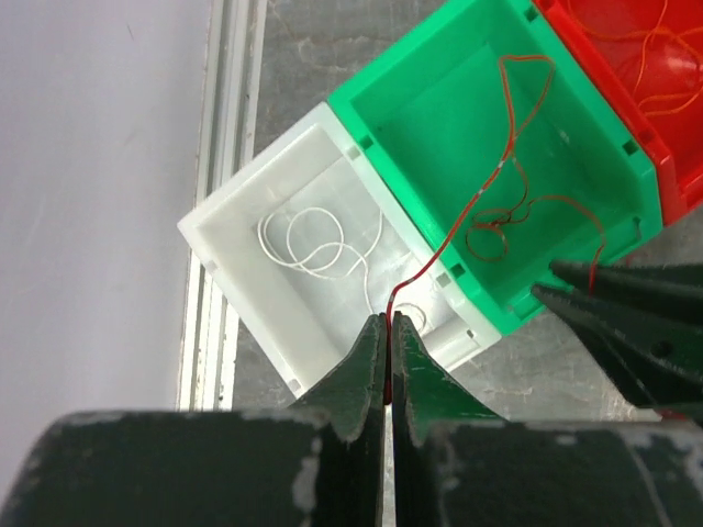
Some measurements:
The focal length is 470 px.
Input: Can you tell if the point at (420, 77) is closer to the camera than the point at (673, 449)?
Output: no
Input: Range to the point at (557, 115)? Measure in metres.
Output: 0.287 metres
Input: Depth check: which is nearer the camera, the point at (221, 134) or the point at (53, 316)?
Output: the point at (53, 316)
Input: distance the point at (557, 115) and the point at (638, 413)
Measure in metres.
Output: 0.215 metres
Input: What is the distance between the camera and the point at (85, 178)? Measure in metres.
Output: 0.321 metres
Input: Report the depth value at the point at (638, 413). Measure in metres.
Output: 0.315 metres
